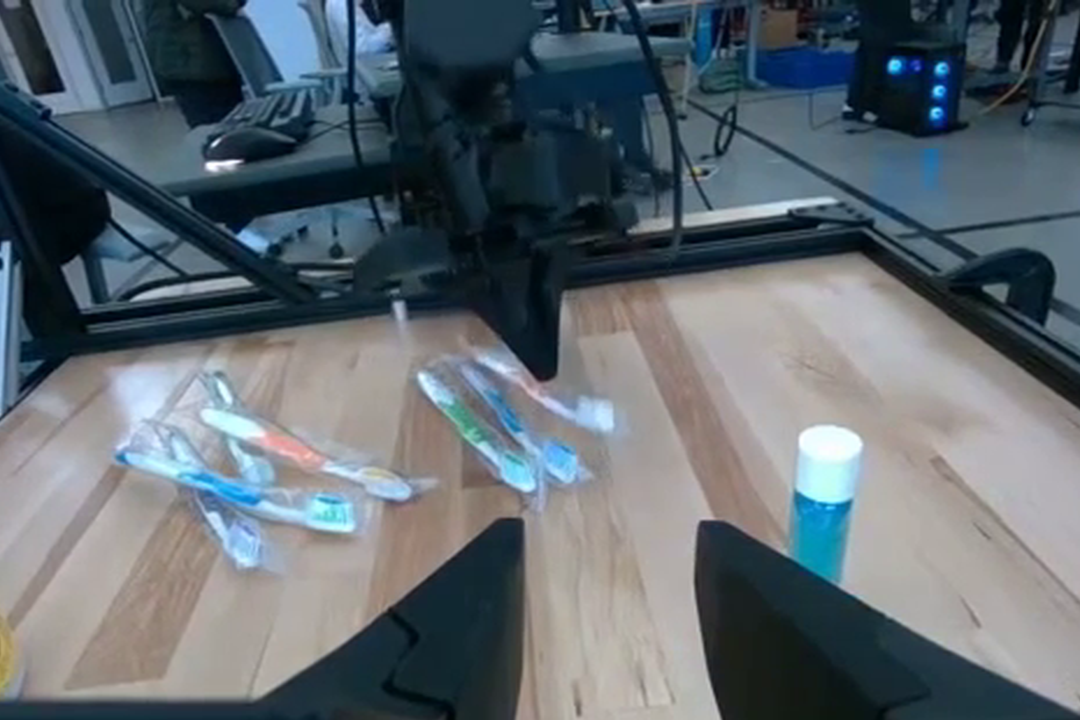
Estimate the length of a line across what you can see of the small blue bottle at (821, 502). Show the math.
Actual span ≈ 2.0 cm
Edge pixels: (793, 498), (850, 506)
Span in the image = √((850 − 793)² + (506 − 498)²) = 58 px
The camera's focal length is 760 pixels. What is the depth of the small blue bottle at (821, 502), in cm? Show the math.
Distance = focal length × actual span ÷ span in the image = 760 × 2.0 ÷ 58 = 26.2 cm
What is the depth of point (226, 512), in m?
0.429
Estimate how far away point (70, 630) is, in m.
0.363
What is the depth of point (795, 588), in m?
0.082
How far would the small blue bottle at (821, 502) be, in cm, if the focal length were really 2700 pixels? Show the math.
Distance = focal length × actual span ÷ span in the image = 2700 × 2.0 ÷ 58 = 93.1 cm
